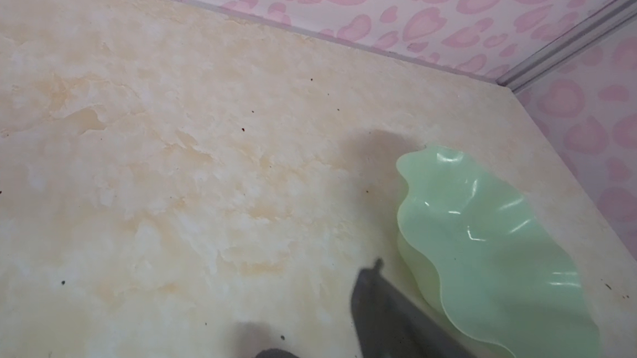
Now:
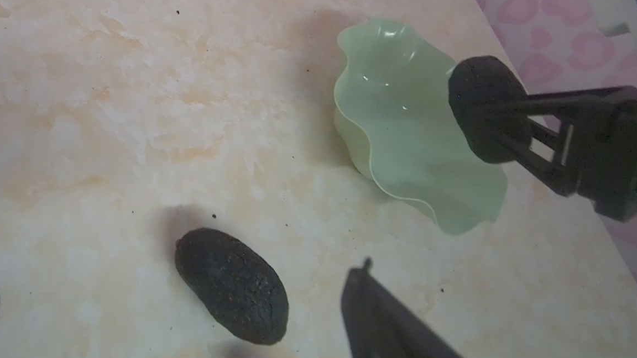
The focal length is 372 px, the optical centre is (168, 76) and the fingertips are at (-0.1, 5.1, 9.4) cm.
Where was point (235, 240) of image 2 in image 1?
out of view
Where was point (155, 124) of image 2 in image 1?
[224, 235]
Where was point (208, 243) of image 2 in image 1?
out of view
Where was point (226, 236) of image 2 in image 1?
out of view
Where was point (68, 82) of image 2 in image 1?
[150, 190]
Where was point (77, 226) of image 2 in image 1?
[156, 332]
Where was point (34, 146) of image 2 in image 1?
[121, 248]
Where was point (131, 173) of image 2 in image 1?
[204, 284]
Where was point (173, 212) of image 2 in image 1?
[244, 329]
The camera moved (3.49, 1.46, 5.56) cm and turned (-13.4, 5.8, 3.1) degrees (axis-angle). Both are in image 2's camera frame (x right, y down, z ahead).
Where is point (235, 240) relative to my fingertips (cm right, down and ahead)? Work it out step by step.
In image 1: out of view, so can't triangulate
Estimated depth ≈ 28.3 cm
Right of the camera ≈ 5.1 cm
Down from the camera ≈ 11.7 cm
From the fingertips = (right, down, depth) - fingertips = (5.1, 11.7, 28.3) - (-0.1, 5.1, 9.4) = (5.2, 6.6, 18.9) cm
Is that point where the fingertips would close? no
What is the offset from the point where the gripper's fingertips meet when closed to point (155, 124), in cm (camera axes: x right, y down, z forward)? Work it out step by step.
In image 1: (224, 235)
Lens distortion: small
Corrected for the turn = (224, 235) rotated by (13.4, -5.8, -3.1) degrees = (189, 137)
Disparity in x = 189 - 155 = 34 px
Pixels from centre = 189 - 168 = 21 px
Depth = (focal length * move right - pixels from centre * move ahead) / disparity = (372 * 3.49 - 21 * 5.56) / 34 = (1298.28 - 116.76) / 34 = 1181.52 / 34 = 34.8 cm
Right of the camera ≈ -1.2 cm
Down from the camera ≈ 4.1 cm
From the fingertips = (right, down, depth) - fingertips = (-1.2, 4.1, 34.8) - (-0.1, 5.1, 9.4) = (-1.1, -1.0, 25.4) cm
Is that point where the fingertips would close? no
